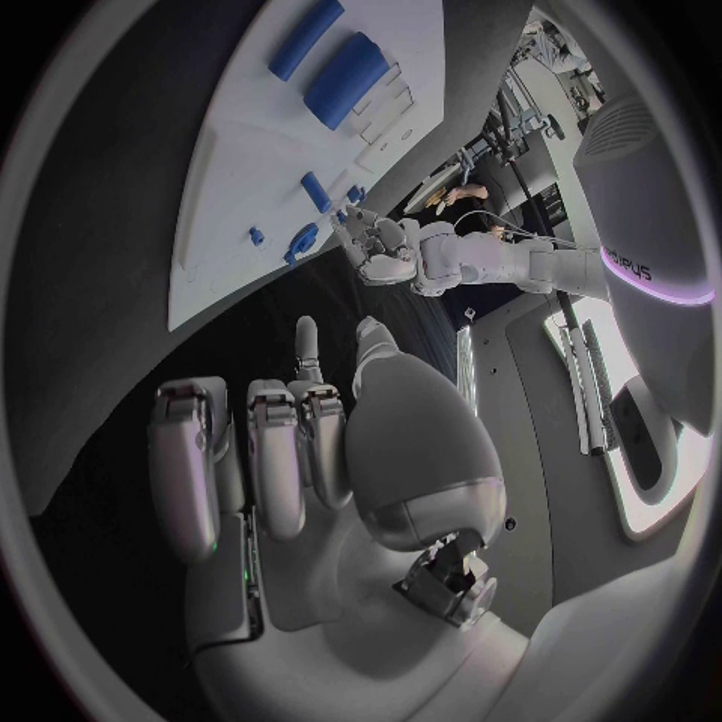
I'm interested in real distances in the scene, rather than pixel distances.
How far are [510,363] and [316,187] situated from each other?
228.5cm

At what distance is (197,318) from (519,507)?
5.671ft

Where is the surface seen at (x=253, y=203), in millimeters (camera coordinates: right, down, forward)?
(-93, -114, 148)

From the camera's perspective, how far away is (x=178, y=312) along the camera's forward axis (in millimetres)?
183

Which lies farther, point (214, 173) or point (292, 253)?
point (292, 253)

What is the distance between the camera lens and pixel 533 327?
1741 millimetres

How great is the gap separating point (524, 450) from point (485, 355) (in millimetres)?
1188

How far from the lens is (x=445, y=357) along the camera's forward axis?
2.119 metres

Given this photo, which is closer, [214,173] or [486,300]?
[214,173]

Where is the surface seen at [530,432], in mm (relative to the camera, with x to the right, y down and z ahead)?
(1353, 447, 1179)

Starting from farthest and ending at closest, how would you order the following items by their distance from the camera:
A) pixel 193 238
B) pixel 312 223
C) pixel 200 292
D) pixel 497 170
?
1. pixel 497 170
2. pixel 312 223
3. pixel 200 292
4. pixel 193 238

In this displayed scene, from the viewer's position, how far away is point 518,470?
1.097 m

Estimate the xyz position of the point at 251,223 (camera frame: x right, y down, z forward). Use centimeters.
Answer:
(-10.5, -11.2, 17.1)

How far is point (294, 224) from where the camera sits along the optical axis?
0.264m

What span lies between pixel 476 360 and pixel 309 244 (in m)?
2.447

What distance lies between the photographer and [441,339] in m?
2.175

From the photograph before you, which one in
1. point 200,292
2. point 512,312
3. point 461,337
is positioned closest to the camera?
point 200,292

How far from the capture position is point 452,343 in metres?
2.428

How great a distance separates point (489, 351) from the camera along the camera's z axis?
6.906 ft

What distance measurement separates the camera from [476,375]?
2.063 metres

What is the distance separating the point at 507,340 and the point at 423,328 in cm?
112.4

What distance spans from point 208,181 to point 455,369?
2.518 m

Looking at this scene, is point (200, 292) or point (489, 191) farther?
point (489, 191)
